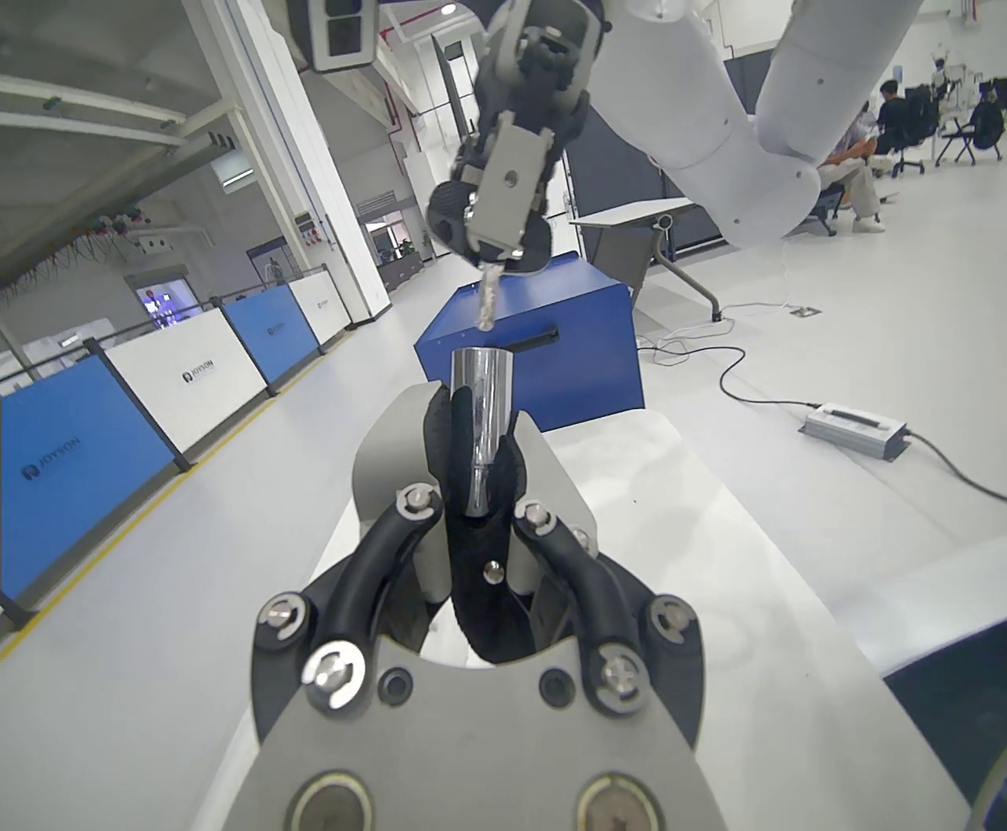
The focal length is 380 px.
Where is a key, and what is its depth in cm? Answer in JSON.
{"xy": [487, 296], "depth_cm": 15.9}
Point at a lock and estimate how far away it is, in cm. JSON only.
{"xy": [480, 410], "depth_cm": 11.2}
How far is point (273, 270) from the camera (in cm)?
544.2
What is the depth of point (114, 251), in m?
4.619
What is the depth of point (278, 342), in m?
4.536
